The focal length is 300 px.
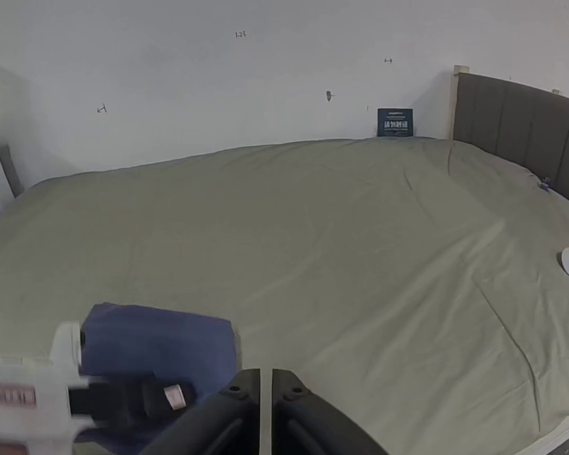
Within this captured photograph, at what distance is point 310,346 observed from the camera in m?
0.356

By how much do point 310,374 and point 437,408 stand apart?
155 mm

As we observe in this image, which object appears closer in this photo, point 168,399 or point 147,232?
point 168,399

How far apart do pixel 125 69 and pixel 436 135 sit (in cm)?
142.5

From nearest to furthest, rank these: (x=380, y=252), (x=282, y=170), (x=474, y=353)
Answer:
(x=474, y=353)
(x=380, y=252)
(x=282, y=170)

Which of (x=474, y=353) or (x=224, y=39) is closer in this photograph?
(x=474, y=353)

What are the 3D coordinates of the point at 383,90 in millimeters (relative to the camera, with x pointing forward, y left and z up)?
(1167, -432, 599)

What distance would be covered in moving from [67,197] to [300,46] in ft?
3.453

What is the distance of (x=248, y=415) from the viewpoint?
7.7 cm

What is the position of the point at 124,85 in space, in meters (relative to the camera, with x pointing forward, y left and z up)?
(1.038, 0.661, 0.604)

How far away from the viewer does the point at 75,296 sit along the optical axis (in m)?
0.442

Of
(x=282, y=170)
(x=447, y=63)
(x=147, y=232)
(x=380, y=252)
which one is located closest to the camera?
(x=380, y=252)

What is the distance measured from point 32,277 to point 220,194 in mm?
511

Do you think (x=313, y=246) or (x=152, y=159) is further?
(x=152, y=159)

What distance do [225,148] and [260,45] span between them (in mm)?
457

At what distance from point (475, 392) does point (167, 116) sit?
130.0cm

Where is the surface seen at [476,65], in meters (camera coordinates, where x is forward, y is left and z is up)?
(1.114, -0.935, 0.792)

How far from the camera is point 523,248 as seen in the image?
0.483m

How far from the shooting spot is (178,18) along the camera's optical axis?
93.4cm

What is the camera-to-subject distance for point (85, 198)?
842mm

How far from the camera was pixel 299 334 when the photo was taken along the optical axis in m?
0.373

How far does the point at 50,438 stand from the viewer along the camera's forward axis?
133 mm

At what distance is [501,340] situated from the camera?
1.069 feet
